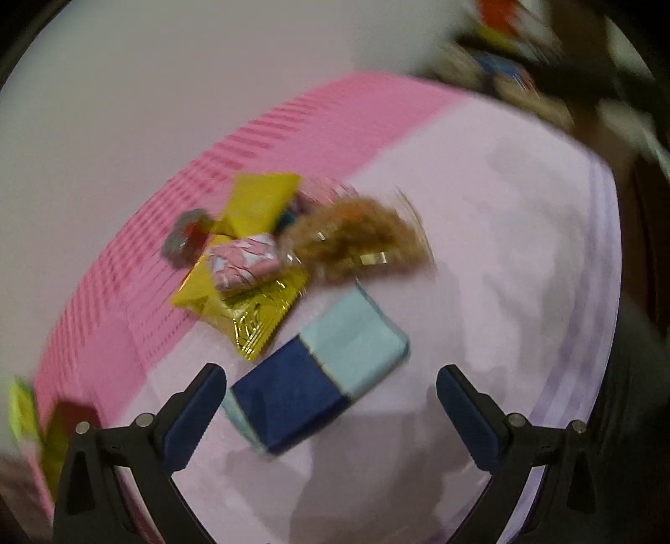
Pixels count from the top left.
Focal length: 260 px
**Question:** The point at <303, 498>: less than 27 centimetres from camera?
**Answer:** yes

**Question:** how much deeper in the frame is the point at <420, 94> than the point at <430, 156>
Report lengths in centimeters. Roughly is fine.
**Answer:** 11 centimetres

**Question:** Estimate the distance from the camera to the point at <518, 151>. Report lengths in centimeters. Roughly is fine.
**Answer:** 28 centimetres

